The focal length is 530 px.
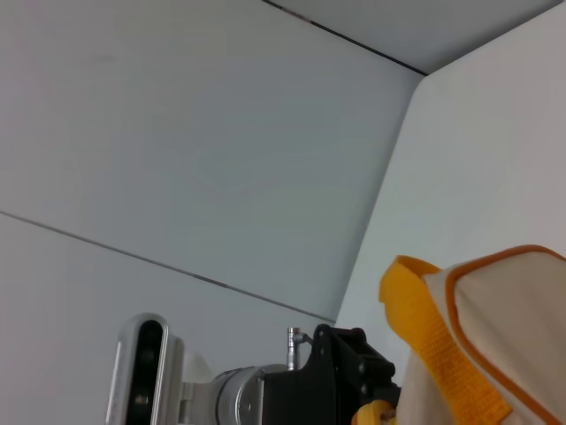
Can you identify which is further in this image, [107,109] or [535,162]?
[107,109]

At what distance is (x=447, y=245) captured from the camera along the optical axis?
0.56 meters

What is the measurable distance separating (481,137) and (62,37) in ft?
1.79

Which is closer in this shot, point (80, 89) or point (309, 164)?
point (80, 89)

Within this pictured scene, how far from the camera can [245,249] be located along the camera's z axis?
0.77 metres

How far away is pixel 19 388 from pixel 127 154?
33.1 cm

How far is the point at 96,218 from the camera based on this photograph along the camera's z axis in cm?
72.2

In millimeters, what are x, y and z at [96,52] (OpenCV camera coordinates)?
(-259, -217, 728)

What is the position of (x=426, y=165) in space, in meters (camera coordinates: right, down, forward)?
(0.174, -0.061, 0.680)

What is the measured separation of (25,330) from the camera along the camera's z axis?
2.276ft

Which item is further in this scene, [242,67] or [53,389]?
[242,67]

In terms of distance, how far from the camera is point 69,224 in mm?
712

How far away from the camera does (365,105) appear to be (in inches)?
32.50

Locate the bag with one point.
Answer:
(513, 336)

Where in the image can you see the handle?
(432, 336)

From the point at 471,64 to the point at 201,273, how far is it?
449 millimetres

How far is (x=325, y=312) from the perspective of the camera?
0.80 metres

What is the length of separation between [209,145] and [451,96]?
33.4 cm

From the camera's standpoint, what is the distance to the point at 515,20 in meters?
0.62
